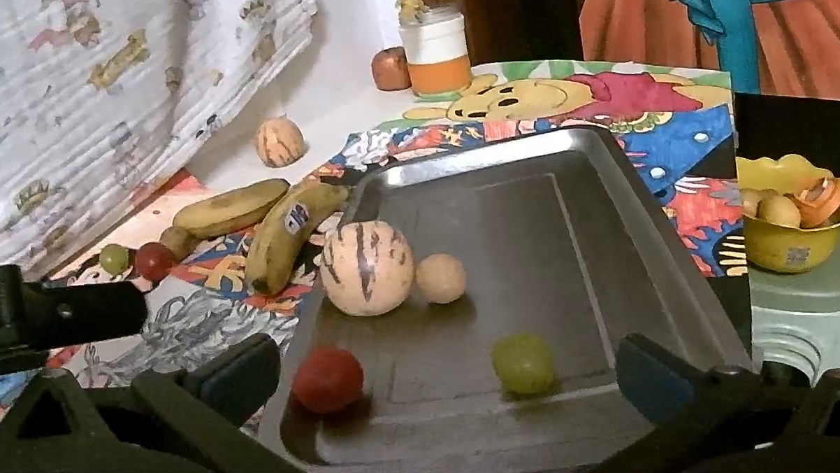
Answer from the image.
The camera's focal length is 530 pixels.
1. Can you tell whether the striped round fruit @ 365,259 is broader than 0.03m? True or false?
true
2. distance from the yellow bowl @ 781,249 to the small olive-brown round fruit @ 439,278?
Best guess: 0.523m.
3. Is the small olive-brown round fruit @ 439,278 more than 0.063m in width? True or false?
false
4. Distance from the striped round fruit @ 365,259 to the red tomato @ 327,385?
Looks like 0.069m.
